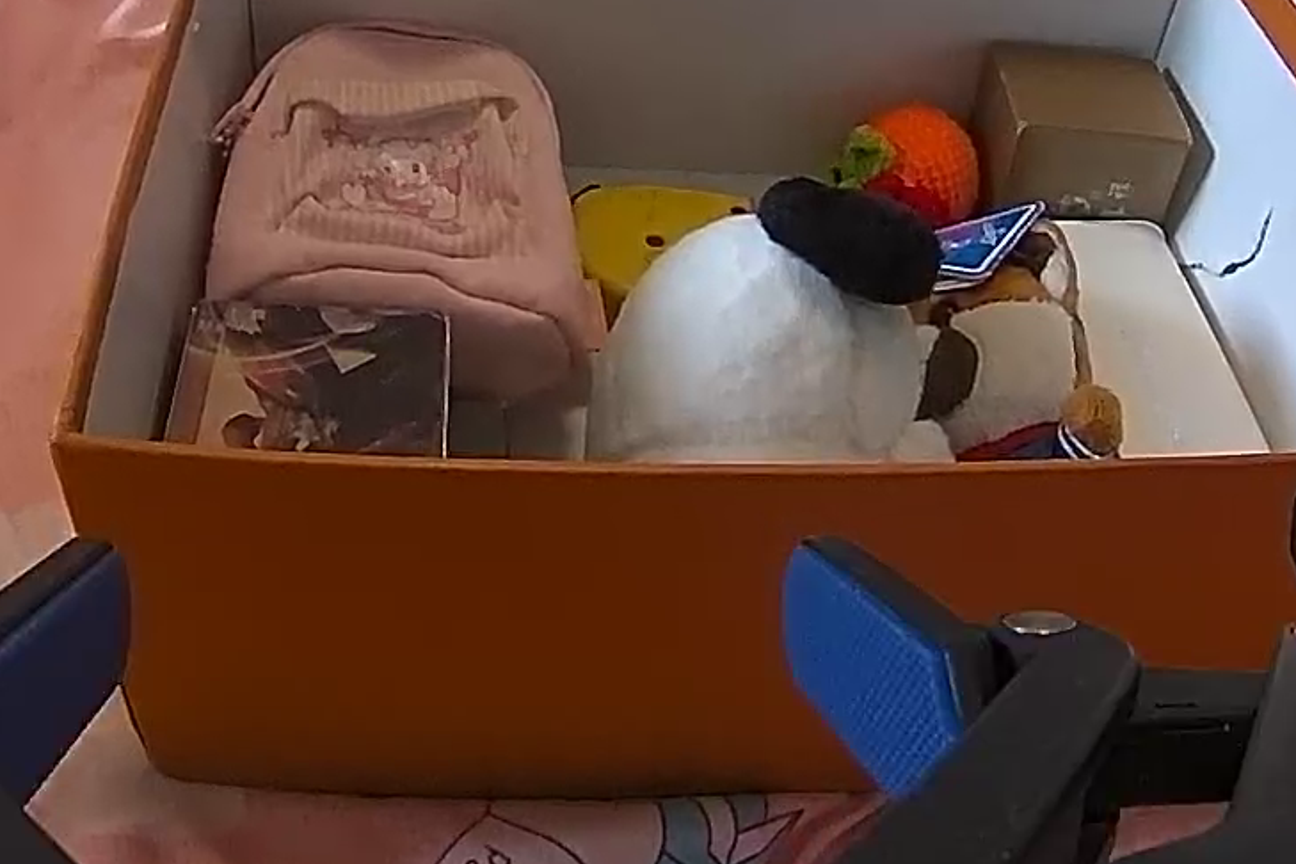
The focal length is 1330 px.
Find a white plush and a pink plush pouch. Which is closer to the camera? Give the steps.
White plush: at (733, 351), depth ~ 25.2 cm
Pink plush pouch: at (397, 159), depth ~ 32.6 cm
Comparison: 25.2 < 32.6
Answer: white plush
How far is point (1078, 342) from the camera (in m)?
0.279
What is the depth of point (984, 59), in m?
0.383
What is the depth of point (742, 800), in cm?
25.7
